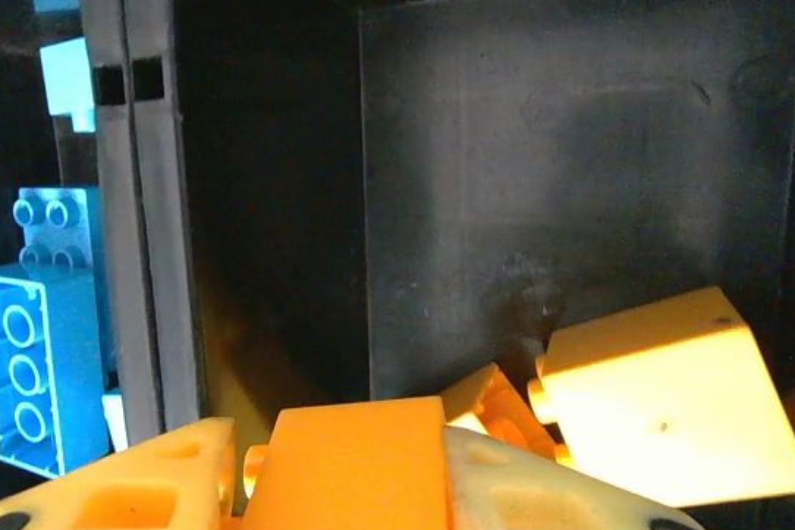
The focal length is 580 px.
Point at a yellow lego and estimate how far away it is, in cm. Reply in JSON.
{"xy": [342, 496], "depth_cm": 7.8}
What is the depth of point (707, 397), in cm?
10.4
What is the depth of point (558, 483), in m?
0.07
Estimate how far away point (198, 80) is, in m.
0.10
